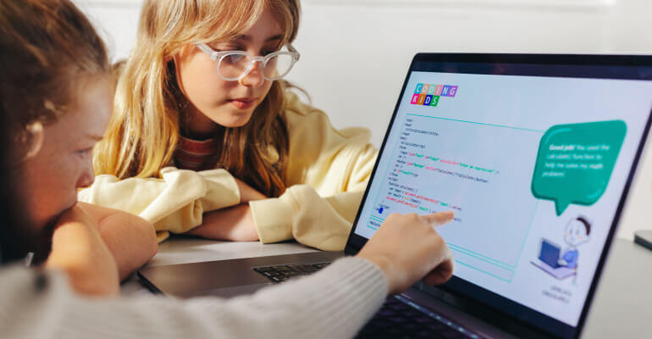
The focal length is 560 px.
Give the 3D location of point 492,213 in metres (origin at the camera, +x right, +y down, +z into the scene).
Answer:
(0.16, 0.04, 0.54)

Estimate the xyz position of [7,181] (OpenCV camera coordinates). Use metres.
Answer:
(-0.26, 0.01, 0.46)

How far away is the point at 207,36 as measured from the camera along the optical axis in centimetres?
89

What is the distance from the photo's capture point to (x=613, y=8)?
142 centimetres

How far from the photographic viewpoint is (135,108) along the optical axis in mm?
984

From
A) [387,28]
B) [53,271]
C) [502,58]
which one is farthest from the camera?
[387,28]

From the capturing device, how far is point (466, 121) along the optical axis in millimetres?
605

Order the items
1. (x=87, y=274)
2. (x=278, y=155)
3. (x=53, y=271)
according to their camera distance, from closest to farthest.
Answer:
(x=53, y=271)
(x=87, y=274)
(x=278, y=155)

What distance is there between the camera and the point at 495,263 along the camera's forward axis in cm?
52

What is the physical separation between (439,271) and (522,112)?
176mm

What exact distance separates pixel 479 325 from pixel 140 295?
34 cm

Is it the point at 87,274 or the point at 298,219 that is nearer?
the point at 87,274

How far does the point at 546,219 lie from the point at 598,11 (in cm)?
116

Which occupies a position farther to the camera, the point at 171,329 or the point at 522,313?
the point at 522,313

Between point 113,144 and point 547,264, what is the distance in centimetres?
76

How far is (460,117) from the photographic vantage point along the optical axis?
0.61m

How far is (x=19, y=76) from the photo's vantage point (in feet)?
1.34

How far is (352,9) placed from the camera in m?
1.39

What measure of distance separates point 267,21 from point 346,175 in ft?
0.99

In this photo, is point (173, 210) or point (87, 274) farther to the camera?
point (173, 210)

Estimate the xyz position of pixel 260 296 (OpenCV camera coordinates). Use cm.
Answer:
(-5, 9, 40)

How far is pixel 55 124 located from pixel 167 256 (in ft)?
1.02

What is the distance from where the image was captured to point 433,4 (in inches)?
55.1
